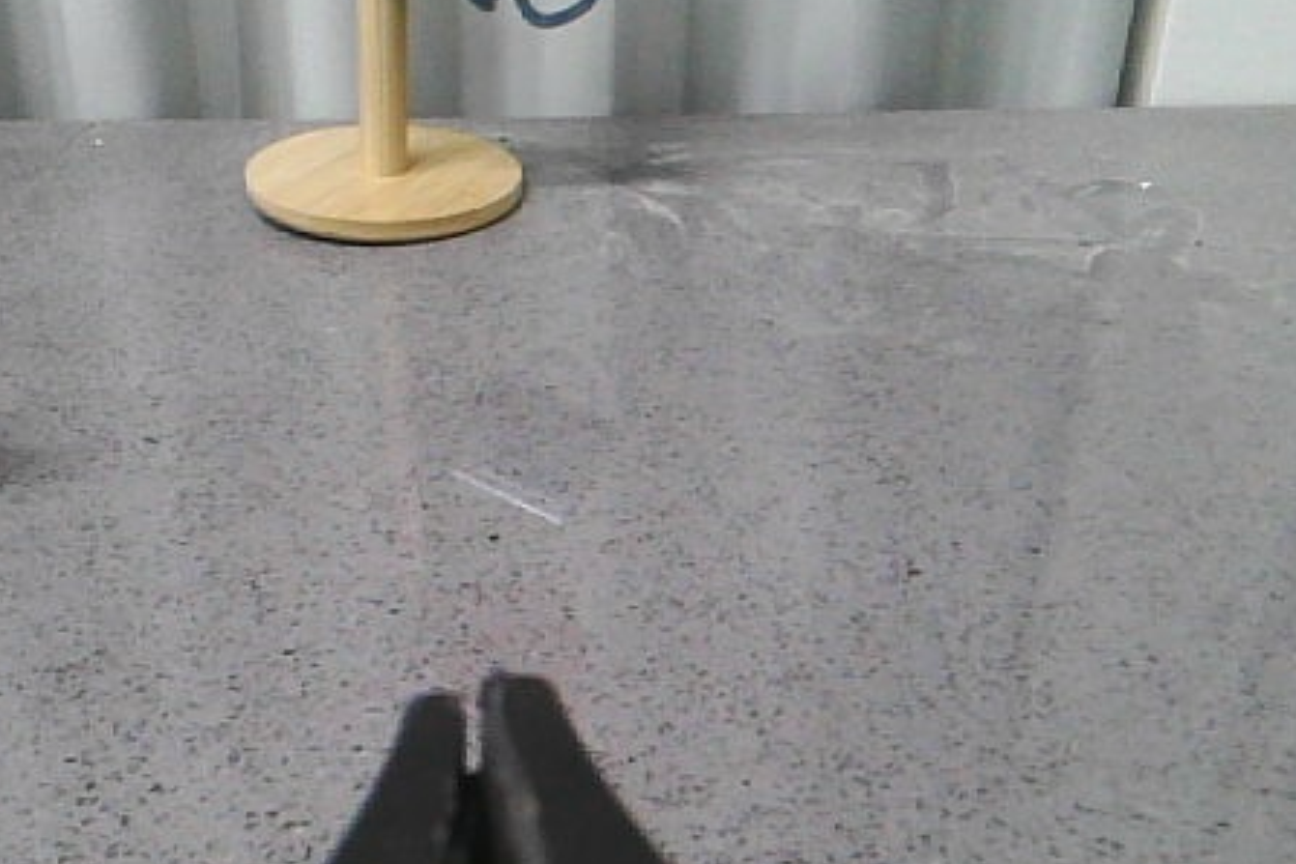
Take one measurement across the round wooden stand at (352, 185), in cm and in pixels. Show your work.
Actual size ≈ 12.3 cm
Edges: (247, 189), (523, 180)
Size in the image = √((523 - 247)² + (189 - 180)²) = 276 px
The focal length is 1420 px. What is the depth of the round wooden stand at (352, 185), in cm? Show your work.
Depth = focal length × actual size / size in the image = 1420 × 12.3 / 276 = 63.3 cm
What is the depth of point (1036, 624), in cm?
36.5
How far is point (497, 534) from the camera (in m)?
0.407
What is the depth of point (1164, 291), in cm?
55.2
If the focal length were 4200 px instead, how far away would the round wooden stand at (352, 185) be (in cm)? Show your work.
Depth = focal length × actual size / size in the image = 4200 × 12.3 / 276 = 187.2 cm
